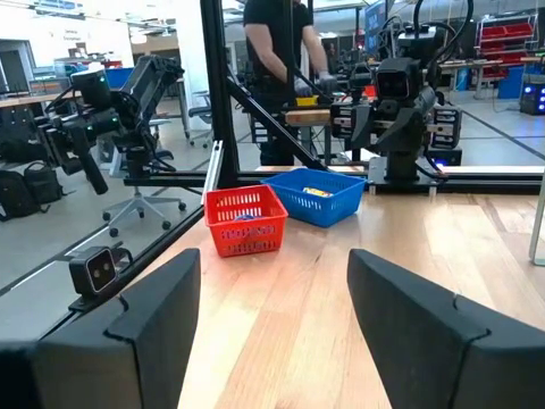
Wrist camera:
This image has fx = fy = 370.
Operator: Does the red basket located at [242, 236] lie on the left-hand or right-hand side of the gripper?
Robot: left
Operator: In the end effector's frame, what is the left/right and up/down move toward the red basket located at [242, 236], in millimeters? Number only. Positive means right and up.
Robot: (-14, -165)
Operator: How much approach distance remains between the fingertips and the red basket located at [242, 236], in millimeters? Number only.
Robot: 360
